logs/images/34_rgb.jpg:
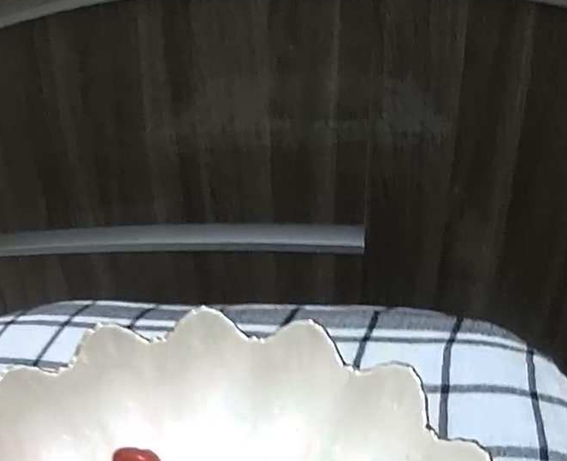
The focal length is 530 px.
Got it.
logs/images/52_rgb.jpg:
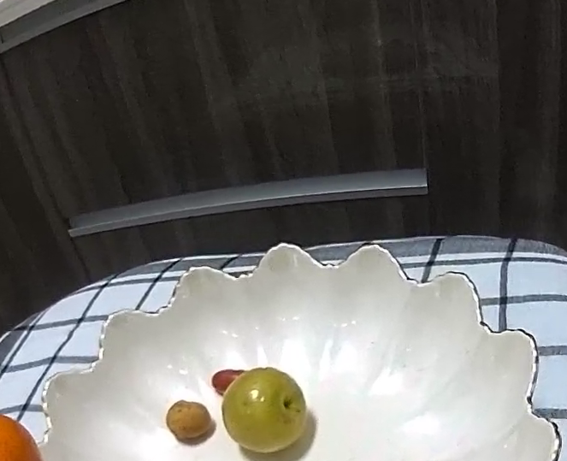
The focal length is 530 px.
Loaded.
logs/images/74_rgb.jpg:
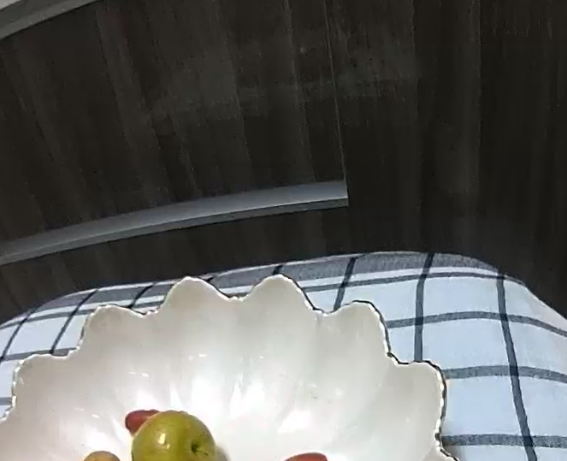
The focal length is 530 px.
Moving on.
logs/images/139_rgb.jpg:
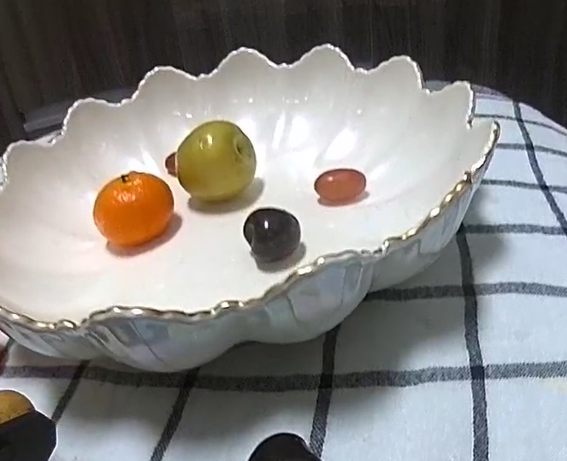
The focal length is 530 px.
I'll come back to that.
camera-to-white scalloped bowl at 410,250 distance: 18.5 centimetres
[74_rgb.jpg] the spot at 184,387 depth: 33.0 centimetres
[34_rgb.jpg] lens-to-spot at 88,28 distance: 59.6 centimetres
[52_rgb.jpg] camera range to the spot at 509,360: 24.1 centimetres
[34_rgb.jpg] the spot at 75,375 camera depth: 28.4 centimetres
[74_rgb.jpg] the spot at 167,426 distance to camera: 26.1 centimetres
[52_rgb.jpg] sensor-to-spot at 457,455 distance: 24.3 centimetres
